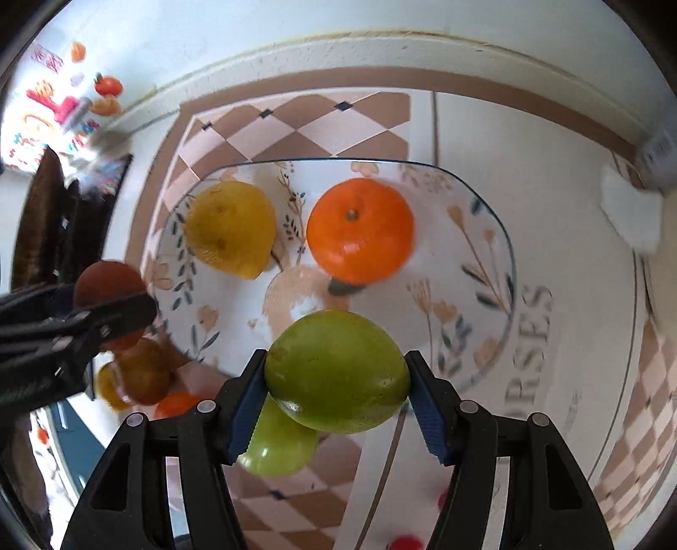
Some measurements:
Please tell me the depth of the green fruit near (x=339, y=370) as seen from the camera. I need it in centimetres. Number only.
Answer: 9.1
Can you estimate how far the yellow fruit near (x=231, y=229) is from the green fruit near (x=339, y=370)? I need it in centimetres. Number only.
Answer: 10.0
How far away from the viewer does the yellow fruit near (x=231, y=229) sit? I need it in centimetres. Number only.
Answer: 13.8
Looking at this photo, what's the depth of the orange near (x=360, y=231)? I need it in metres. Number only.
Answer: 0.127
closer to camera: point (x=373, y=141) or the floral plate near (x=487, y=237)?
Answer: floral plate near (x=487, y=237)
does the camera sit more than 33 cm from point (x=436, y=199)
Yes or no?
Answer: No.
